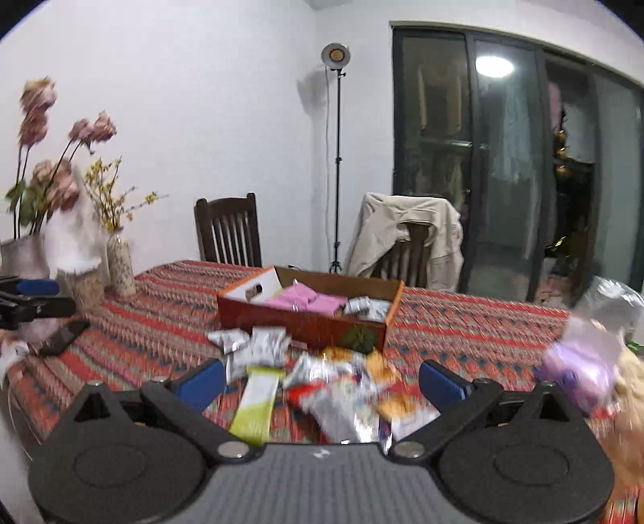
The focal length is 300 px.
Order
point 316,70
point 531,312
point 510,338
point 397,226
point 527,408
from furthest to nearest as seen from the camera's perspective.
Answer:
point 316,70 > point 397,226 > point 531,312 > point 510,338 > point 527,408

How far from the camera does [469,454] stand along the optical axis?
0.166ft

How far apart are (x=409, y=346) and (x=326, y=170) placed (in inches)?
71.93

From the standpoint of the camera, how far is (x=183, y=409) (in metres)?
0.07

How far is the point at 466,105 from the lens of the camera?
165.2cm

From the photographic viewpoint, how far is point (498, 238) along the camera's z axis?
189.1 cm

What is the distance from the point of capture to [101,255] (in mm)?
720

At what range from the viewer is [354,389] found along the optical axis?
1.159ft

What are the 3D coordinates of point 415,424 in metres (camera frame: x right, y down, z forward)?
(0.107, 0.155, 0.315)

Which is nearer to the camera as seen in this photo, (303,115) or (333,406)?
(333,406)

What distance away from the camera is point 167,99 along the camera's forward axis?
2.663ft

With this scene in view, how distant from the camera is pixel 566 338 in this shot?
0.37 m

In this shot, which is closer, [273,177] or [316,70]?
[273,177]

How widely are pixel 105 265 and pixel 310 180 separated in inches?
64.77

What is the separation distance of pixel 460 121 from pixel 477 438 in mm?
2273

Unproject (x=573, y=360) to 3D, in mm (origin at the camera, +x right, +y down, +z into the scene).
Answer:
(385, 106, 331)

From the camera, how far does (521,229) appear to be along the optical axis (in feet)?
5.92

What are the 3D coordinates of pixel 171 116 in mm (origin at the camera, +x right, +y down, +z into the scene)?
(-558, -644, 858)

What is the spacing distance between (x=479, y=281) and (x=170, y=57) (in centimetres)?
231.5

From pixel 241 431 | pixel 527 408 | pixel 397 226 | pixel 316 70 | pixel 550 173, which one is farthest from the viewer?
pixel 316 70

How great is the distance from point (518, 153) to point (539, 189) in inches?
11.70

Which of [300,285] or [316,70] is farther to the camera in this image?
[316,70]

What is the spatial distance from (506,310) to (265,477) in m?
0.77
